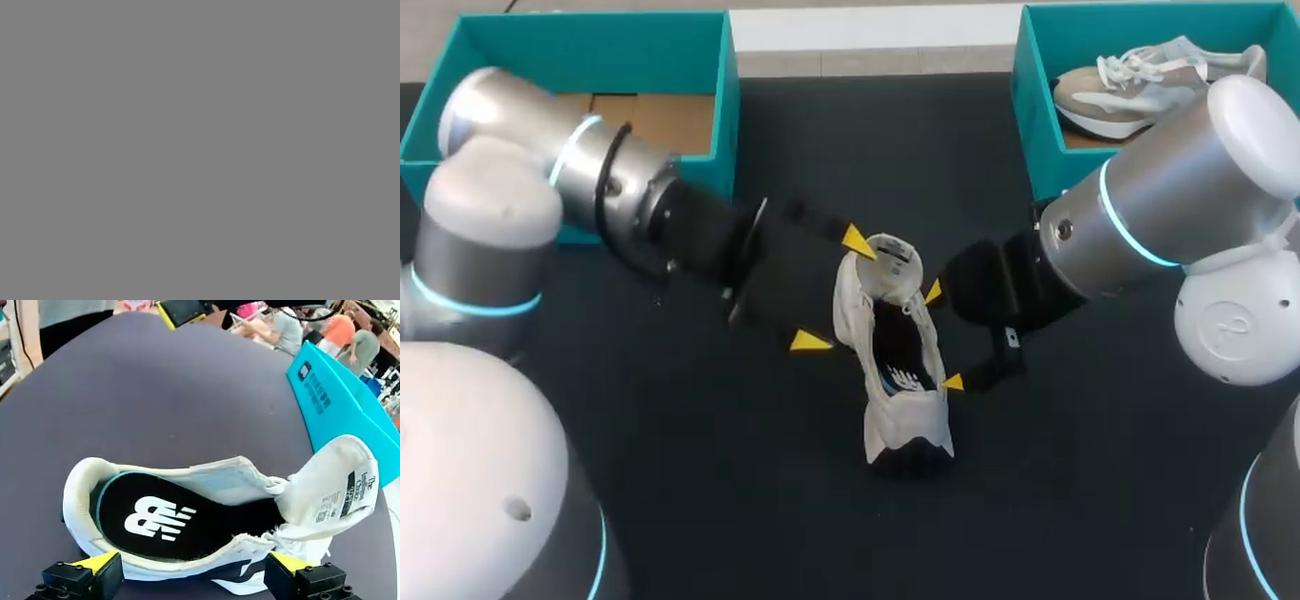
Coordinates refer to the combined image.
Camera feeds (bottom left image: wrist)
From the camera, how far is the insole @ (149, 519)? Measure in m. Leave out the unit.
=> 0.130
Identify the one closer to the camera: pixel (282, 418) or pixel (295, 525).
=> pixel (295, 525)
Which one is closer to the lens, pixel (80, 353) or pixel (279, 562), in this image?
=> pixel (279, 562)
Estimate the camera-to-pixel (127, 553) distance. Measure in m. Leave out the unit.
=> 0.109
